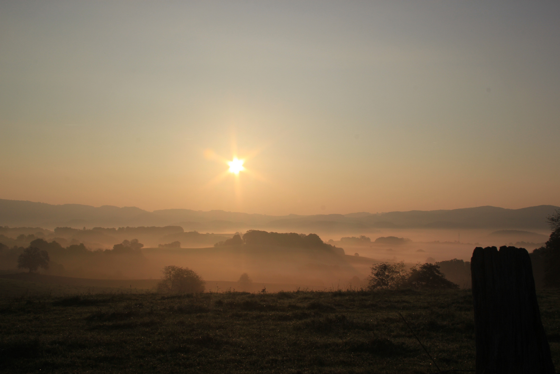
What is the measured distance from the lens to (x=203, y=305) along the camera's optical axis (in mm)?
15906

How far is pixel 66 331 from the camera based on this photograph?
11578 millimetres

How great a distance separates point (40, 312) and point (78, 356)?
7408 mm

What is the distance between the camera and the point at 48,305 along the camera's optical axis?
1616 centimetres

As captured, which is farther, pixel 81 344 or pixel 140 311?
pixel 140 311

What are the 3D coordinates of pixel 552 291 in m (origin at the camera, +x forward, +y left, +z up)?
(21.34, -18.31, -7.03)

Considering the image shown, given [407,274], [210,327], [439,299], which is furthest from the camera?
[407,274]

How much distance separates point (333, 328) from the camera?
40.4 feet

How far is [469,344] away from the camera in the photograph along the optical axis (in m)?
10.3

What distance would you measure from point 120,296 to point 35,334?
26.9 ft

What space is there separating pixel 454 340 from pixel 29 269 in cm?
9340

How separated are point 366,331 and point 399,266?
31.3m

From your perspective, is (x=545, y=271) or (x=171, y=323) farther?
(x=545, y=271)

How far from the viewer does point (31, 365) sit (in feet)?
28.1

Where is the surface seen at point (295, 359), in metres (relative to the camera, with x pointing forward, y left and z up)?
(9.16, -0.44, -4.98)

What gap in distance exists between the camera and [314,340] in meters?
10.8

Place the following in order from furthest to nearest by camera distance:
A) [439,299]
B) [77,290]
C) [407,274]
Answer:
[407,274]
[77,290]
[439,299]

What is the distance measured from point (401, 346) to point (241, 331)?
5656mm

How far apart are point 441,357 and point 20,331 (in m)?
14.2

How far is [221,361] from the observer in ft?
29.8

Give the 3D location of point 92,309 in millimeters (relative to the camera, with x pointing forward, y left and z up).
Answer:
(15508, 9181, -5972)

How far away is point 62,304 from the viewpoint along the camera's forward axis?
54.3 ft

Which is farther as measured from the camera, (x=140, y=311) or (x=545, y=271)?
(x=545, y=271)
